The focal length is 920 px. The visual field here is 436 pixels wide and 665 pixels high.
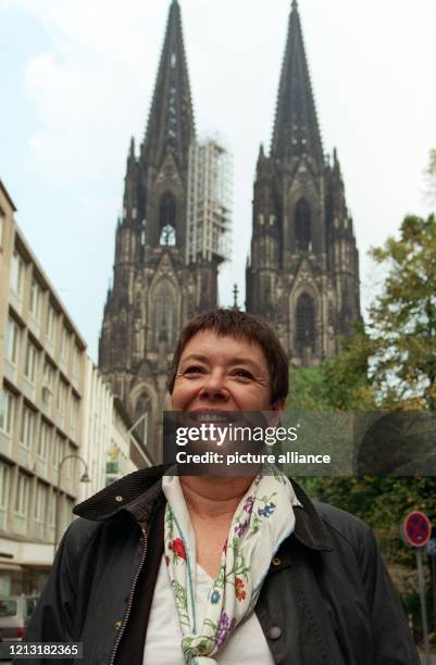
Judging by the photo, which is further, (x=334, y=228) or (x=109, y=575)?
(x=334, y=228)

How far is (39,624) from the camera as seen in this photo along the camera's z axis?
2109 millimetres

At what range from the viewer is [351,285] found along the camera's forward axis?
7375 cm

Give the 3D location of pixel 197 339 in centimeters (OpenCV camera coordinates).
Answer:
(-5, 2, 231)

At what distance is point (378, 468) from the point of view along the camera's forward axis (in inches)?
93.3

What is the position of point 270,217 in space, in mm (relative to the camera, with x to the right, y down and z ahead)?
(4219, -9273, 74438)

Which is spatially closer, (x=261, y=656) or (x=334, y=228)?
(x=261, y=656)

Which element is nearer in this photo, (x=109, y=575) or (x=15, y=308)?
(x=109, y=575)

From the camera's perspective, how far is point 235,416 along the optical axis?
2.13m

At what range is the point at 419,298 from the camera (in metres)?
19.0

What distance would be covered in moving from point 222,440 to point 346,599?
1.45ft

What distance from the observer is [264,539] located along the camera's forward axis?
2.06m

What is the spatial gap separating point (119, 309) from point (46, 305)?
136ft

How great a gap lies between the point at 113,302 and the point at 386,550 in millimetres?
49970

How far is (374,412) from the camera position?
7.80 feet

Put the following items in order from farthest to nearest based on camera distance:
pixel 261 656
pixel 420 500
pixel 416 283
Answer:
pixel 416 283, pixel 420 500, pixel 261 656

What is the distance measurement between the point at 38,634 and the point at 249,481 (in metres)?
0.60

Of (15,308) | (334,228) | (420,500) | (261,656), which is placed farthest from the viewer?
(334,228)

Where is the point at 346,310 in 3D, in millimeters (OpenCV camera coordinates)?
(10024, -1741, 71938)

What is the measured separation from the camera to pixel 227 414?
2131mm

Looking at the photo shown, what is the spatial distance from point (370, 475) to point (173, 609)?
64 centimetres

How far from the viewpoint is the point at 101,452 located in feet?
141

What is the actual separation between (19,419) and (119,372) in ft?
141
